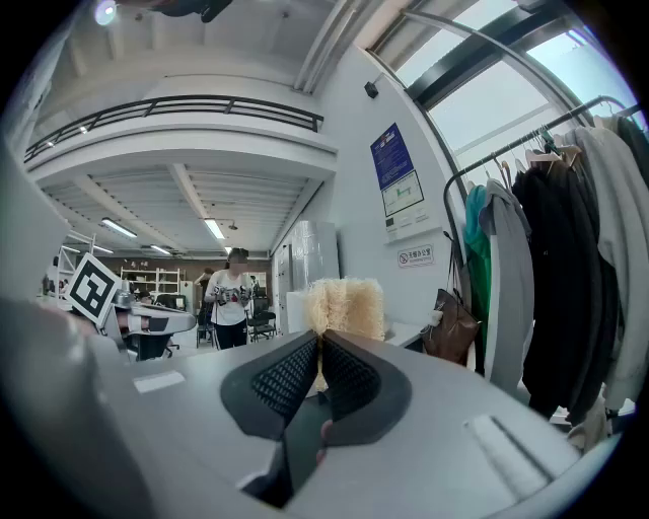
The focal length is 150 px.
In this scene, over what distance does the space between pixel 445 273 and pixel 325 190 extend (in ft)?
5.760

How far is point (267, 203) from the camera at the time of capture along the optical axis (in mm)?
2738

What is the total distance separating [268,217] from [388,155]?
292.1cm

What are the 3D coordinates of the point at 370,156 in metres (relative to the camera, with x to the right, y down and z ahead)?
(0.410, -0.854, 1.137)

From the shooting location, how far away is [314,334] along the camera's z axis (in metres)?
0.101

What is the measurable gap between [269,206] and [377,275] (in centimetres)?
255.4

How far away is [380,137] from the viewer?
996 mm

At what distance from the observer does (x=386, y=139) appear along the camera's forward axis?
944mm

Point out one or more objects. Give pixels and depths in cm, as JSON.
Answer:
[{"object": "sponge", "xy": [346, 306], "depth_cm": 11.4}]

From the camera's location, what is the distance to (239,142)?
4.054ft

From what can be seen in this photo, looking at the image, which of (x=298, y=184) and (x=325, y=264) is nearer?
(x=325, y=264)

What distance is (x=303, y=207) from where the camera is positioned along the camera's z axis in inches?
104.37

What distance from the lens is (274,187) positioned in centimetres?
231.0

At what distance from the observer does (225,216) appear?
9.756 ft

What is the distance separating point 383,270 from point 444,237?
49.1 centimetres

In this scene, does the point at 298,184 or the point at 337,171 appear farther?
the point at 298,184

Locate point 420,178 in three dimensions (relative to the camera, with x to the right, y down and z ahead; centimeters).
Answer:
(57.5, -45.6, 75.1)

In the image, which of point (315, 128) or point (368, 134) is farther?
point (315, 128)
